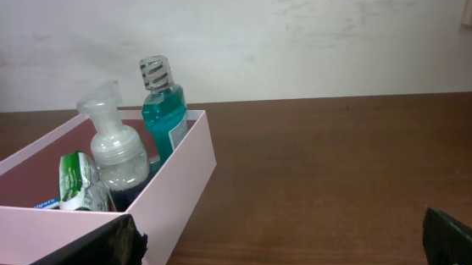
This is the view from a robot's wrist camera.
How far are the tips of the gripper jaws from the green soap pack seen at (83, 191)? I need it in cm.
Roughly 29.4 cm.

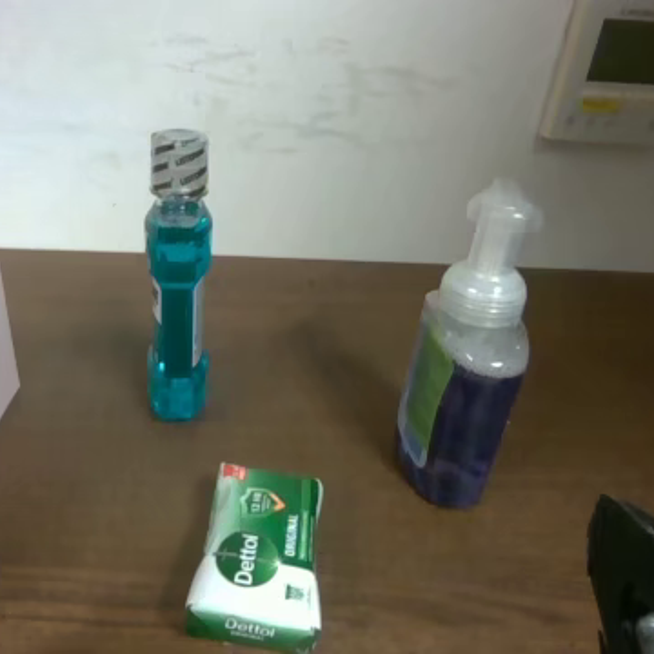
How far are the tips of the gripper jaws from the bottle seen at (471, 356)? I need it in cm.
Roughly 22.7 cm.

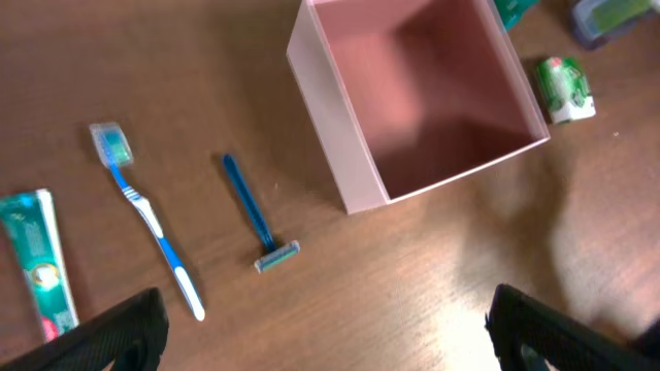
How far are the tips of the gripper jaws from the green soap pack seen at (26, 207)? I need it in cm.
Roughly 30.0 cm.

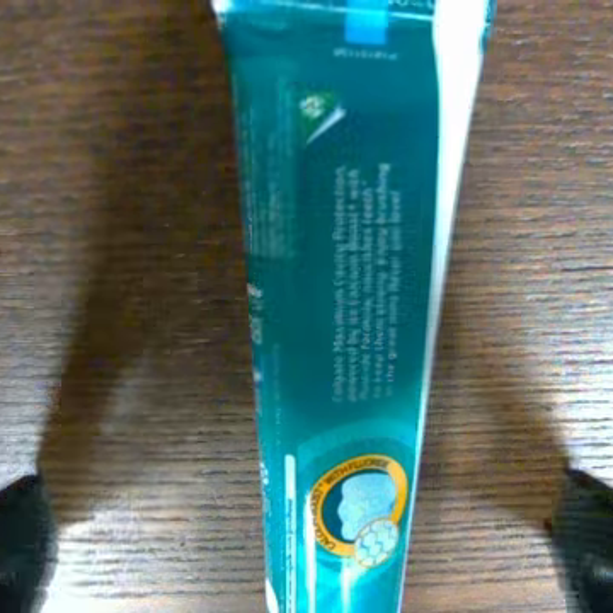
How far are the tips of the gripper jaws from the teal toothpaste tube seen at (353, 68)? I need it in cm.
Roughly 6.9 cm.

